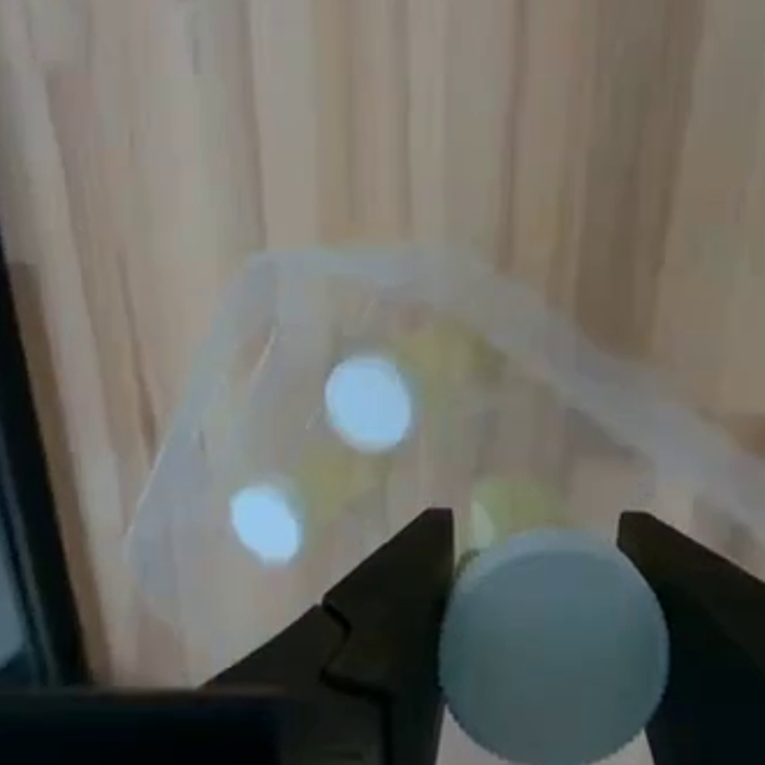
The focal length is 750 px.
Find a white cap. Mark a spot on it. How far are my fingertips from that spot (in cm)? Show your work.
Where the fingertips would meet: pixel (545, 556), depth ≈ 11.0 cm
White cap: pixel (555, 624), depth ≈ 8.2 cm
Forward = object depth - fingertip depth = 8.2 - 11.0 = -2.8 cm
Right of the fingertips ≈ -0.1 cm
Down from the fingertips ≈ 0.3 cm
Straight-line distance = √(forward² + right² + down²) = √((-2.8)² + (-0.1)² + 0.3²) = 2.8 cm
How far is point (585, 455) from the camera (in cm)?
26.0
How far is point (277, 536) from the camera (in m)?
0.233
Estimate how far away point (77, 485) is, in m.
0.349
